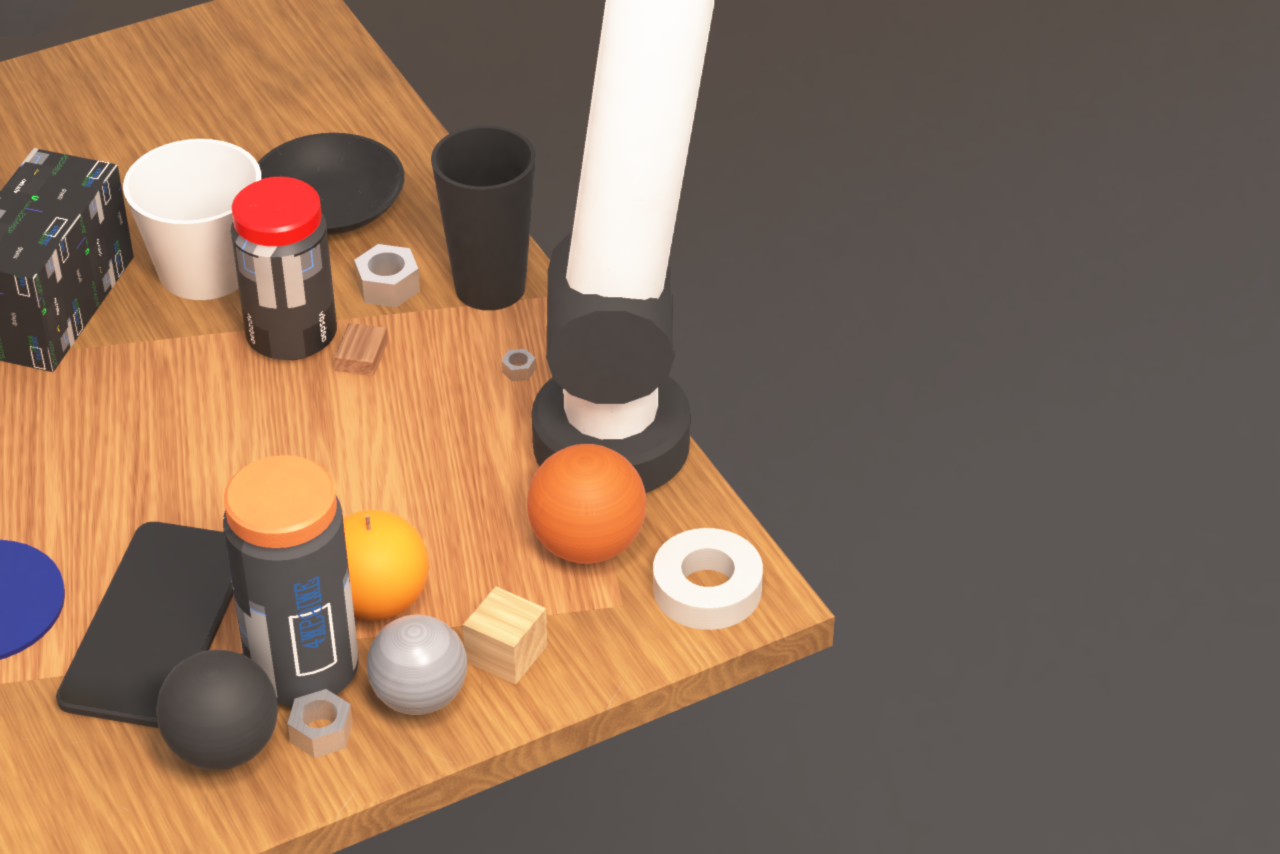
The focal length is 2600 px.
Quick one: depth of the spot at pixel x=626, y=535?
1.54 m
Guess how far the spot at pixel x=649, y=375 is from the lens.
1.55 m
dist the block at x=361, y=349 to the cup at x=486, y=211?
0.12 m
Find the real distance, not the image one, between the spot at pixel x=649, y=375 and the nut at x=315, y=711.
0.28 m
What's the camera's distance to the cup at x=486, y=211?
1.67 m
What's the camera depth reading for the block at x=361, y=349?
1.69 m
In this picture, how far from the camera is the spot at pixel x=1203, y=4?
3.33 m
